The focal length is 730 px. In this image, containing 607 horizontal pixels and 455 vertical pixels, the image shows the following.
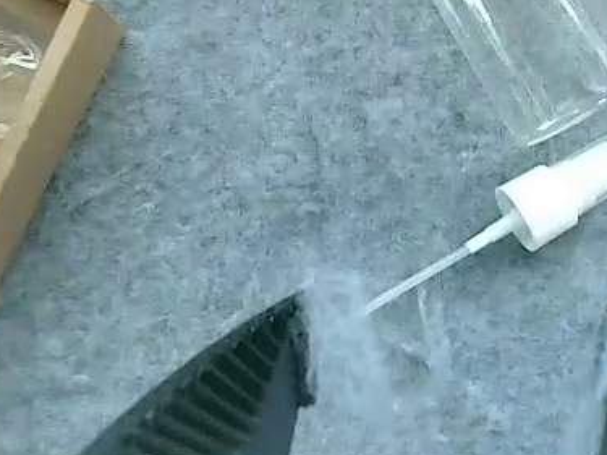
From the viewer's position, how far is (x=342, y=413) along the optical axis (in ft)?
0.79

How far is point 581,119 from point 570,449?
109mm

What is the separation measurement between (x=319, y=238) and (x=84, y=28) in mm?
95

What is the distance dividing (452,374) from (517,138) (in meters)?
0.08

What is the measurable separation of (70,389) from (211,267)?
6.0cm

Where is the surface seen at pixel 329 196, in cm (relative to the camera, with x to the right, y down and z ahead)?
(0.8, -1.0, 23.9)

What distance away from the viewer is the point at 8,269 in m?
0.24

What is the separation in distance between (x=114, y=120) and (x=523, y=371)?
0.16 metres

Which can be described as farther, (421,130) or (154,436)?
(421,130)

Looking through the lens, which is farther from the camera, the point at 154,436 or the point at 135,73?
the point at 135,73

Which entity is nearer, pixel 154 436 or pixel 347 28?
pixel 154 436

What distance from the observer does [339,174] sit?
238mm

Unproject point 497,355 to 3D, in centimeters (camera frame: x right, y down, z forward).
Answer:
(6.4, 4.2, 24.0)

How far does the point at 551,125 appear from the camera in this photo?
0.774ft

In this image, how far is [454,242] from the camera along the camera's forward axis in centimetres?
23.8

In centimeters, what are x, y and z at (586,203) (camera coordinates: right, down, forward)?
(8.8, -0.8, 22.4)

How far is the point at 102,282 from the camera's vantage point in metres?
0.24

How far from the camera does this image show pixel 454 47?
236mm

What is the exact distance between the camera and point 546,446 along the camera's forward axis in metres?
0.24

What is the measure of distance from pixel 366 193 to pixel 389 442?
0.08 metres

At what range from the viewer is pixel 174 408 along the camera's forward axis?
103mm
